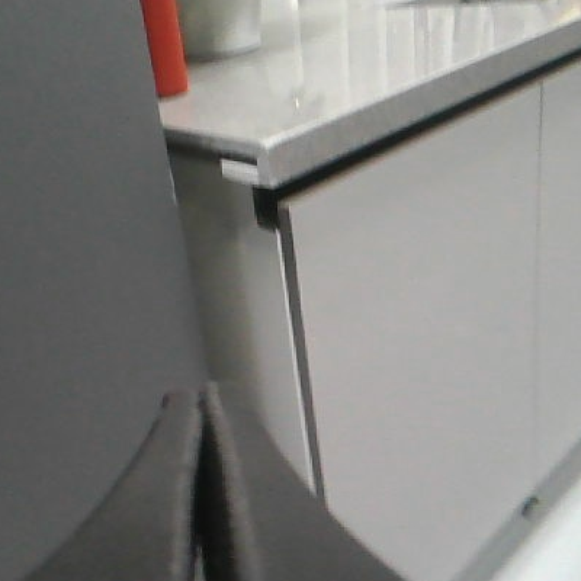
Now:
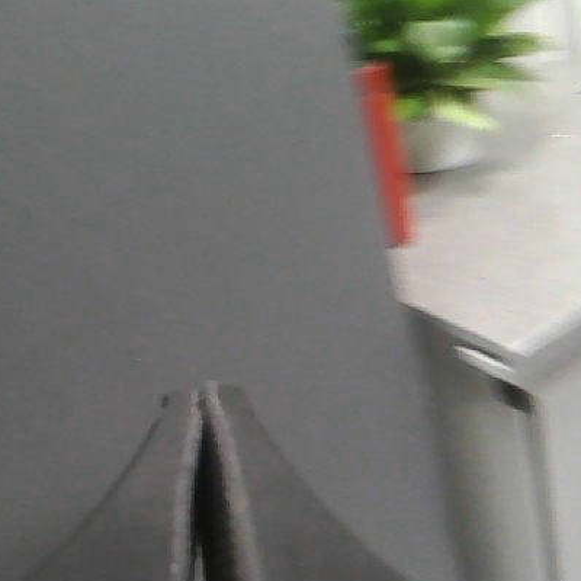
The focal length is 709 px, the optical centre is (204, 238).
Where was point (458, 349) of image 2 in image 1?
[218, 165]
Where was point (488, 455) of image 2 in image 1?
[246, 284]
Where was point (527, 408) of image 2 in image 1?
[276, 223]
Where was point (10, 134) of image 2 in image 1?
out of view
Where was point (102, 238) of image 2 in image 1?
out of view
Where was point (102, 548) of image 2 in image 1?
on the gripper
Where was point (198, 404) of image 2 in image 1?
on the gripper
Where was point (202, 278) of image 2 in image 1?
out of view
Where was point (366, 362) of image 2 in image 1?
[99, 118]
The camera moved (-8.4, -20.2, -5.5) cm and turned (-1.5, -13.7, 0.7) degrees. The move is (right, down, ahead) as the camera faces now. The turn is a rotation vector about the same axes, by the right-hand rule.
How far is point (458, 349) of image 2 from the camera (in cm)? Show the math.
In image 1: (218, 165)
Lens distortion: small
Corrected for the turn = (218, 165) rotated by (1.5, 13.7, -0.7) degrees = (391, 142)
Disparity in y = 142 − 349 = -207 px
Pixels from centre = 142 − 238 = -96 px
Depth = (focal length × move down − pixels from centre × move ahead) / disparity = (709 × (-20.2) − (-96) × (-5.5)) / (-207) = (-14321.8 − 528) / (-207) = -14849.8 / (-207) = 71.7 cm
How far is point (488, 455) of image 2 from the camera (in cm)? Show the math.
In image 1: (246, 284)
Lens distortion: small
Corrected for the turn = (246, 284) rotated by (1.5, 13.7, -0.7) degrees = (422, 265)
Disparity in y = 265 − 455 = -190 px
Pixels from centre = 265 − 238 = 27 px
Depth = (focal length × move down − pixels from centre × move ahead) / disparity = (709 × (-20.2) − 27 × (-5.5)) / (-190) = (-14321.8 − (-148.5)) / (-190) = -14173.3 / (-190) = 74.6 cm
